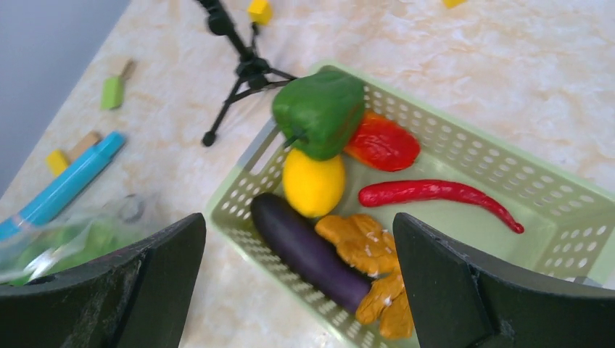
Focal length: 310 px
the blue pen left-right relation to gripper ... left
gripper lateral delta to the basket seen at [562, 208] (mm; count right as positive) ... 231
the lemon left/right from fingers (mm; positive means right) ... 9
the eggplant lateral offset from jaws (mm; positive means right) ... 3
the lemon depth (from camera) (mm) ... 315
